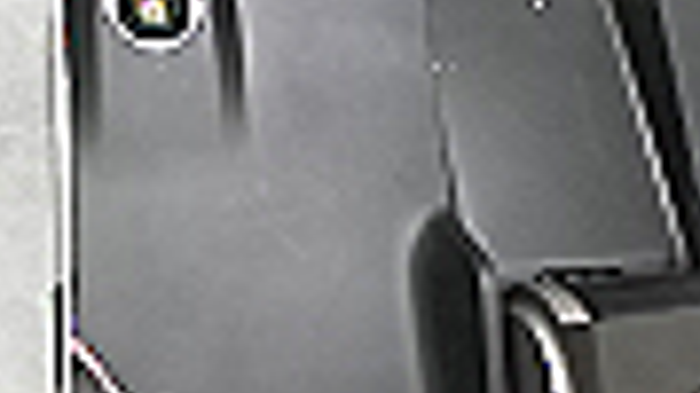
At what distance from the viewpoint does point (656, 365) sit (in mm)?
312

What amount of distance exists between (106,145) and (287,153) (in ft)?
0.34

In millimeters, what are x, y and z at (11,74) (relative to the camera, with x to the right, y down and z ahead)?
(-315, -112, 711)

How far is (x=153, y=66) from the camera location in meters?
0.44

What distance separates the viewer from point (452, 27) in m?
0.55

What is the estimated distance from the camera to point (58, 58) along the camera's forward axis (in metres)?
0.44

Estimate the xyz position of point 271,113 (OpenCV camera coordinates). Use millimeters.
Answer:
(-47, -50, 447)

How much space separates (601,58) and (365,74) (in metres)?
0.22

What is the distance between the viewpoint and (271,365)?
15.72 inches

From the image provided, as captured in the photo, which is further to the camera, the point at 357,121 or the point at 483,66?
the point at 483,66

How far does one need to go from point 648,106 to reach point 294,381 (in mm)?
350

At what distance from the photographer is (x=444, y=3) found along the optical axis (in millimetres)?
554

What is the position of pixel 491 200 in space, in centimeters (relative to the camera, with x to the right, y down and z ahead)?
(9.9, 0.3, 49.4)

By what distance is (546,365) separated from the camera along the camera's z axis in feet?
1.18

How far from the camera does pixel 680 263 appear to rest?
50.8cm

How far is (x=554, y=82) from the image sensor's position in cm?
54.7

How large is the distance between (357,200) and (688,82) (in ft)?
0.92

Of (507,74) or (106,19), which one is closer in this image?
(106,19)

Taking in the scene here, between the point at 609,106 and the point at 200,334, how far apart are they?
35.4cm

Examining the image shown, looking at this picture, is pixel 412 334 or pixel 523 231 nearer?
pixel 412 334

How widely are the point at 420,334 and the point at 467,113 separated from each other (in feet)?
0.59

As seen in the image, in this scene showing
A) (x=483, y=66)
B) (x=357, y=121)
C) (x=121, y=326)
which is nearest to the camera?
(x=121, y=326)

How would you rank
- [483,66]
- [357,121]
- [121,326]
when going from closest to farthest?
[121,326] → [357,121] → [483,66]
